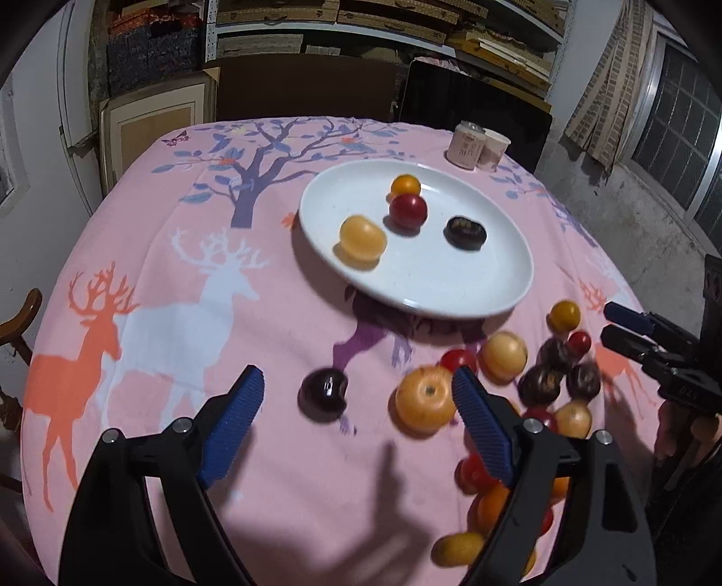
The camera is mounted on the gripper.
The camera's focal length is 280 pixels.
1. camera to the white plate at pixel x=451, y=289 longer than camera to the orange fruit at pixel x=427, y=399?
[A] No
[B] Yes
B
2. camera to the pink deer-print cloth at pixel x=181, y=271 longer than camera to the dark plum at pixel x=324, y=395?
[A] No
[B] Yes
B
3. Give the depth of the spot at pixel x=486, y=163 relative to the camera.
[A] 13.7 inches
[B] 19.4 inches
B
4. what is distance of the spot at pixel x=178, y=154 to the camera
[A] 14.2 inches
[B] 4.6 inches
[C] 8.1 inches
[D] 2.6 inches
A
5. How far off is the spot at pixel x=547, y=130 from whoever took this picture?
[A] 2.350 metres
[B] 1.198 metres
B
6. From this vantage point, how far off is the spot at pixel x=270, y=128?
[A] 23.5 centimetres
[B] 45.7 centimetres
B
